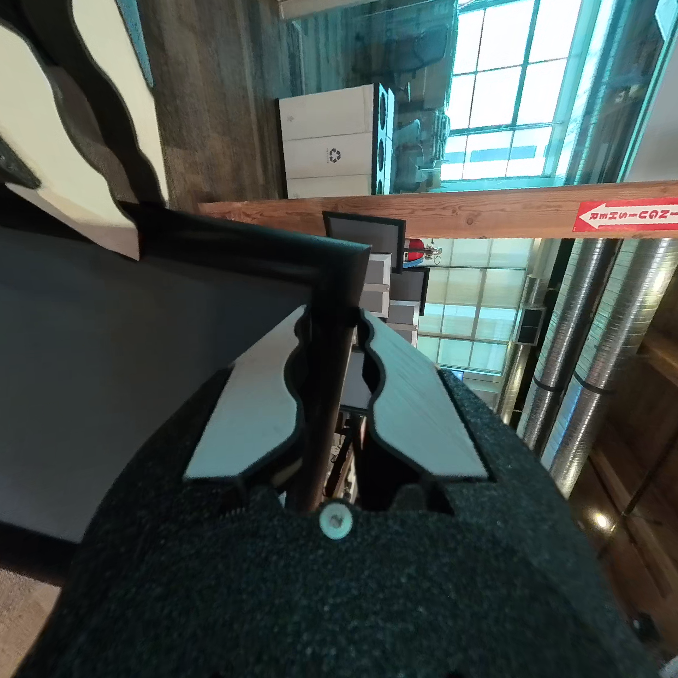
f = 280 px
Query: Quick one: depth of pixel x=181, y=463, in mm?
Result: About 65mm from the camera.
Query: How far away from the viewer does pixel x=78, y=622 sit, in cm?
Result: 4.3cm.
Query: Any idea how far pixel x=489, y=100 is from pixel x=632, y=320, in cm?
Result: 405.9cm
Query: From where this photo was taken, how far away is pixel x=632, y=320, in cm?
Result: The depth is 250.6cm.
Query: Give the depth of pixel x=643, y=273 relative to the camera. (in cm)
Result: 236.7cm.
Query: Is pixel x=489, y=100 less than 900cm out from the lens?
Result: yes
